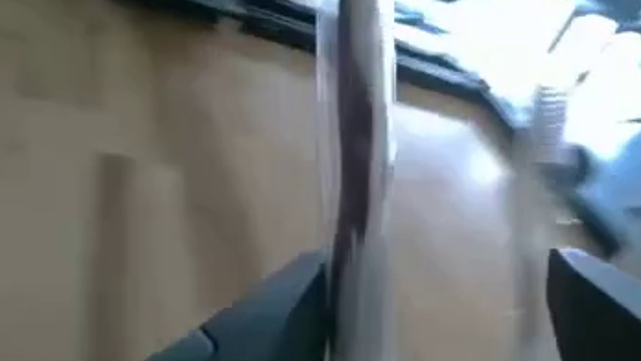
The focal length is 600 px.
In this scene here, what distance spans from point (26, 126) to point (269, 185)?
13.7 cm

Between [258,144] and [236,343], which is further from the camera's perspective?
[258,144]

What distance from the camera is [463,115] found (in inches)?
24.03

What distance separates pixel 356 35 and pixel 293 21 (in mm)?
493

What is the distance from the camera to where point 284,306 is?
0.263 ft

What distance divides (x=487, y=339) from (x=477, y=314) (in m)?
0.021

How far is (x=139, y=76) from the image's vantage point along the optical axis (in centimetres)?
41.9

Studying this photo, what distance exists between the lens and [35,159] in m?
0.318

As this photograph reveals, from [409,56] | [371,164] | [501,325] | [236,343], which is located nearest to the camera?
[236,343]

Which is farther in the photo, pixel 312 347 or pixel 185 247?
pixel 185 247

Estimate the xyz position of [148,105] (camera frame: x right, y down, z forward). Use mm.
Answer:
(-109, -48, 395)

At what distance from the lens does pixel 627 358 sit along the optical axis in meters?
0.074

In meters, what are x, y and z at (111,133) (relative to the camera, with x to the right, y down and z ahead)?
(-0.119, -0.027, 0.358)

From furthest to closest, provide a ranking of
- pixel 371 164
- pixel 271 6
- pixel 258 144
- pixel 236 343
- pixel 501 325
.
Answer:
pixel 271 6 → pixel 258 144 → pixel 501 325 → pixel 371 164 → pixel 236 343

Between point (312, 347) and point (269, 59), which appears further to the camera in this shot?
point (269, 59)

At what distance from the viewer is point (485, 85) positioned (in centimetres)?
66.5

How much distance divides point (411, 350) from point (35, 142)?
0.225m

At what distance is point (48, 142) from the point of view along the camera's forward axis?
33.2 centimetres

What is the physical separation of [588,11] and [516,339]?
11.973 ft

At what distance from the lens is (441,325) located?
338 mm

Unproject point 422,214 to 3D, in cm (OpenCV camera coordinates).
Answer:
(7.5, 2.4, 42.7)

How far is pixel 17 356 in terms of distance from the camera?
234 millimetres

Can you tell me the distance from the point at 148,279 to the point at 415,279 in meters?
0.158
